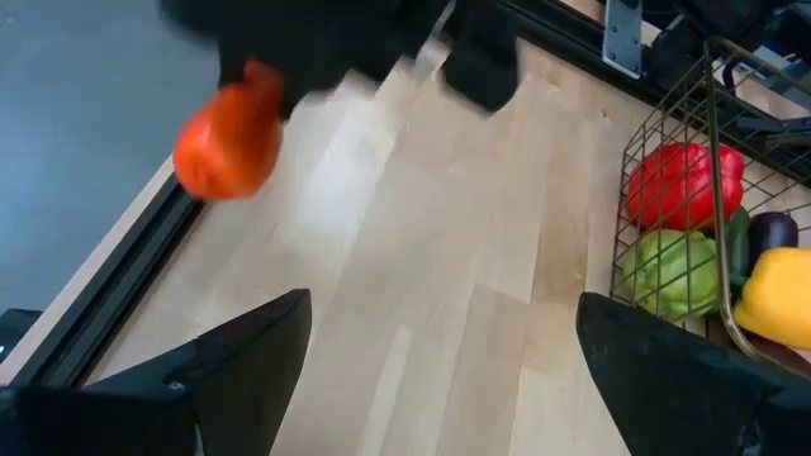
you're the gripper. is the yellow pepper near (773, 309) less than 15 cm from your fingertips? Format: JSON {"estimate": false}
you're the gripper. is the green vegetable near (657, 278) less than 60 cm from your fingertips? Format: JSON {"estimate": true}
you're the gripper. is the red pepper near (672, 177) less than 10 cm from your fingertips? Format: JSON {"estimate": false}
